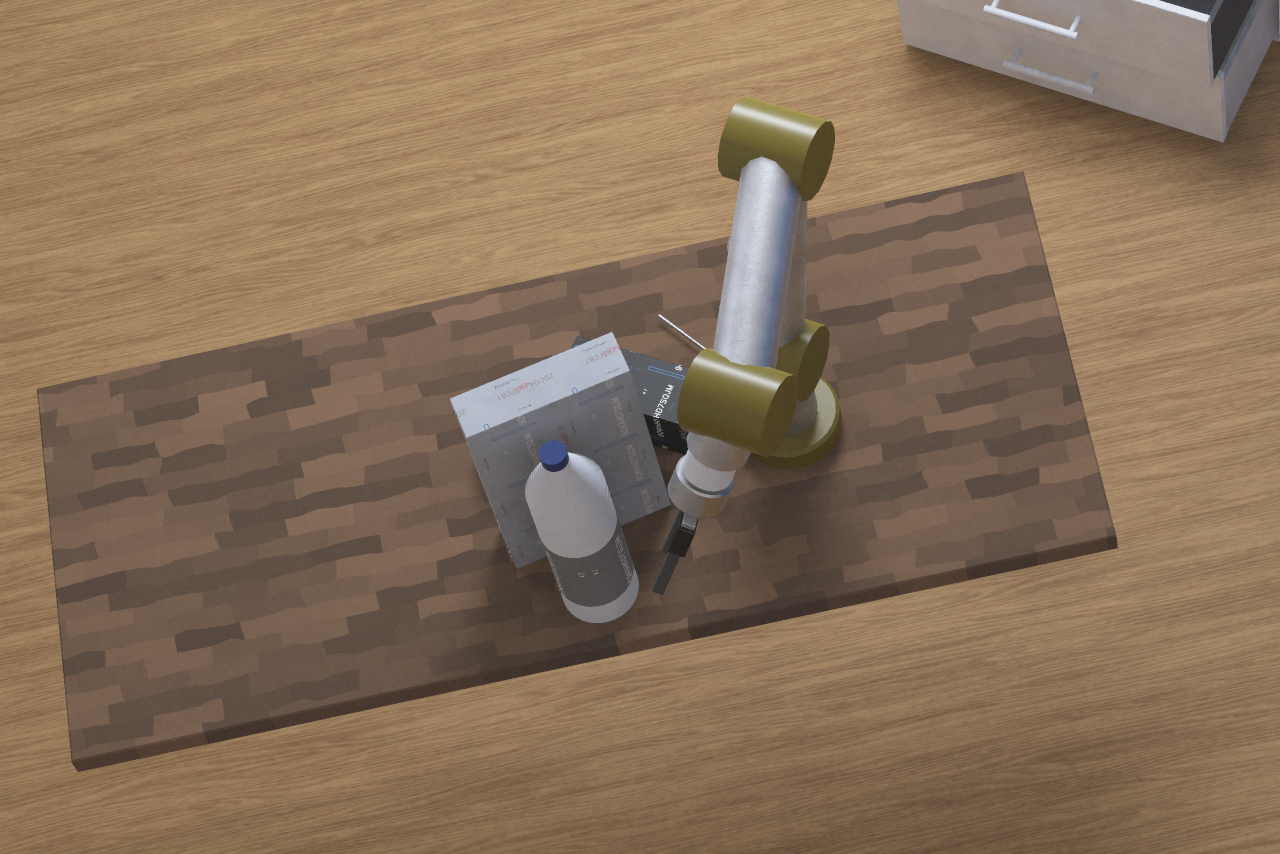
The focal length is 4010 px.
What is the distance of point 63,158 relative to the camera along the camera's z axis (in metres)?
5.75

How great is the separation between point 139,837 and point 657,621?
3.333 ft

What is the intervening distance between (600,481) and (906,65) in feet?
4.84

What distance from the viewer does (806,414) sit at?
4.52 m

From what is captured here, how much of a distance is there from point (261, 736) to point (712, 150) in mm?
1049

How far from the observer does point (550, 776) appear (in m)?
5.14

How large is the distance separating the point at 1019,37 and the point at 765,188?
4.430ft

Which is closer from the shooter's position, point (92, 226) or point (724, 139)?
point (724, 139)

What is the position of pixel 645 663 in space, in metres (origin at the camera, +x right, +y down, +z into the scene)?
(0.007, 0.307, 5.198)

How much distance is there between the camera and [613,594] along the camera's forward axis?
4.45 metres

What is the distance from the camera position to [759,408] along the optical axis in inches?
160.77

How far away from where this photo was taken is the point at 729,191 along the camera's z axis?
5546 mm

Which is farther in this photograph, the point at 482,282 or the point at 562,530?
the point at 482,282

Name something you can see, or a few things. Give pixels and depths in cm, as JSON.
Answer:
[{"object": "box", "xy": [571, 414], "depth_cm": 433.0}]

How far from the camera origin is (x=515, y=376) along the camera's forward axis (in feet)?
14.18

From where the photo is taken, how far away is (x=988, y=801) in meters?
5.03

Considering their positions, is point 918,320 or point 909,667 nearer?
point 918,320

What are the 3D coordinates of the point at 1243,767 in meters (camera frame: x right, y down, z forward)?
(0.752, 0.424, 4.994)
